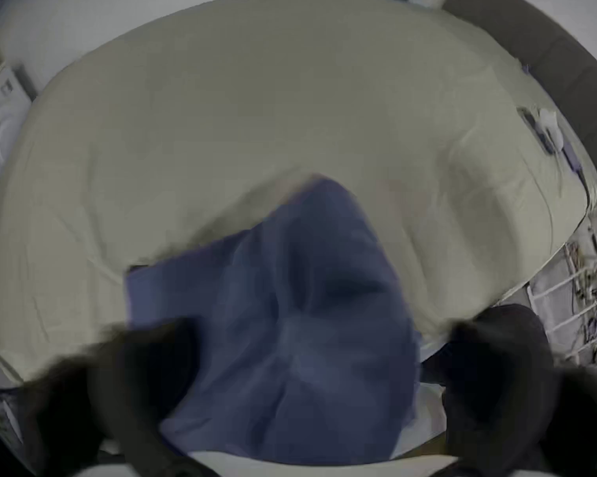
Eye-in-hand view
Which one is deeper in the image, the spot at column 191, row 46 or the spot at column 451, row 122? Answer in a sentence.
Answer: Between the spot at column 451, row 122 and the spot at column 191, row 46, the greater distance from the camera belongs to the spot at column 191, row 46.
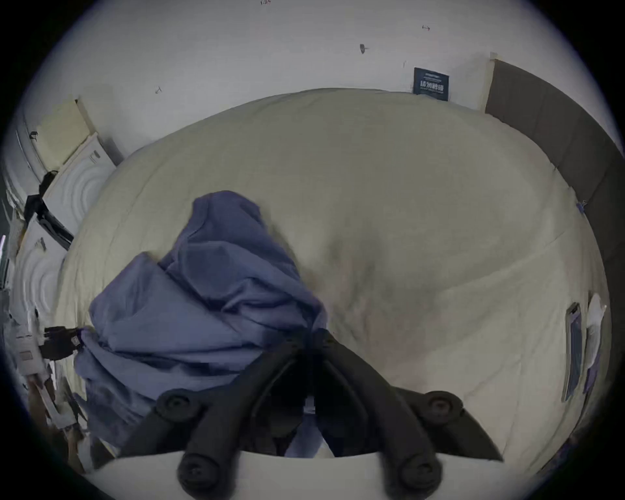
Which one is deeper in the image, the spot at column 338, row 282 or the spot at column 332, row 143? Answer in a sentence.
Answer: Between the spot at column 332, row 143 and the spot at column 338, row 282, the greater distance from the camera belongs to the spot at column 332, row 143.
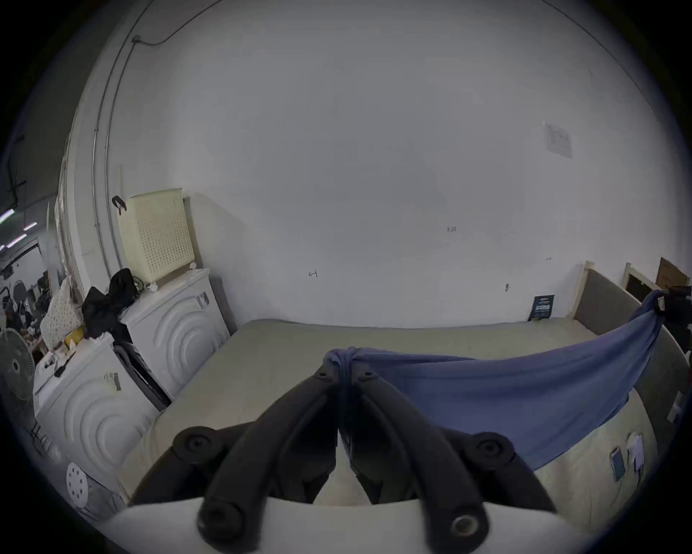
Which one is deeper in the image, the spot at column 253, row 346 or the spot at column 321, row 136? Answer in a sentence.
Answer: Between the spot at column 321, row 136 and the spot at column 253, row 346, the greater distance from the camera belongs to the spot at column 253, row 346.
